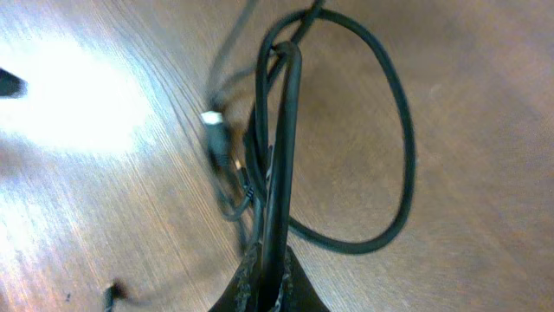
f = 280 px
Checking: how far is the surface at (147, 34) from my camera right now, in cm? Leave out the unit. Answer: 31.7
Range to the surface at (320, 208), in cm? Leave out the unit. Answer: 25.6
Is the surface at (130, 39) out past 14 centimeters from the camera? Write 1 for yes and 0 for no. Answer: 1
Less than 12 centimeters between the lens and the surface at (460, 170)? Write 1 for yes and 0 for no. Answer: 0
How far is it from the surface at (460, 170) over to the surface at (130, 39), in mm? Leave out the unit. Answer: 364
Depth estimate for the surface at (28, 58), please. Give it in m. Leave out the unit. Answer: 0.356
